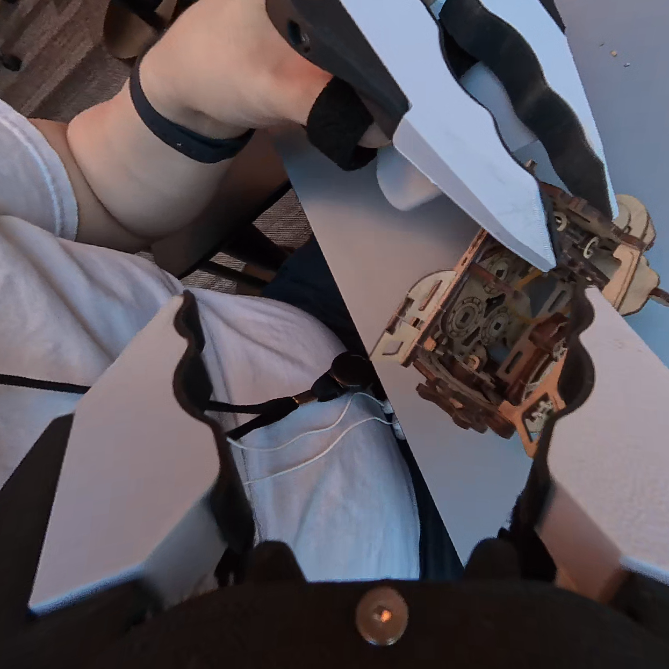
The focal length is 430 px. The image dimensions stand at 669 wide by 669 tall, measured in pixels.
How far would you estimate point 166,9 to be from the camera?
1425 mm

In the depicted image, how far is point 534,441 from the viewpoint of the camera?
13.7 centimetres

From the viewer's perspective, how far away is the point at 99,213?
0.345 metres

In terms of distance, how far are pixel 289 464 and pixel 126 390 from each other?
19.2 cm

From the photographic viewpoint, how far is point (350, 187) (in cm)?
25.7

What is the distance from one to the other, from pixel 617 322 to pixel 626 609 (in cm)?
6.7

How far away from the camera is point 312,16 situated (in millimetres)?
115

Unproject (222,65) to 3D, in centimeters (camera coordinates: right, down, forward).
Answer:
(-4.2, -10.7, 17.3)

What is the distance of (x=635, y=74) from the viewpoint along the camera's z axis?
180mm

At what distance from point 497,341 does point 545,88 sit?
85 millimetres

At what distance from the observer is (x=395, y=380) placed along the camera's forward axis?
0.762 ft

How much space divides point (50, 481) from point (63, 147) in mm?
328

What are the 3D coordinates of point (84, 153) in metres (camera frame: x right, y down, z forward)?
(-0.169, -0.127, 0.320)

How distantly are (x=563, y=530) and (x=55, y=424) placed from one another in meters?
0.091

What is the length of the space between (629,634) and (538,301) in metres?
0.114

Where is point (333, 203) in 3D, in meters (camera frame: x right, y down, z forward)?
(0.003, -0.081, 0.262)

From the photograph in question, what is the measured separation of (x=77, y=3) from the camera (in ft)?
6.020

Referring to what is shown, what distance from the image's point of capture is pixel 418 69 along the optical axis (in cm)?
11.8
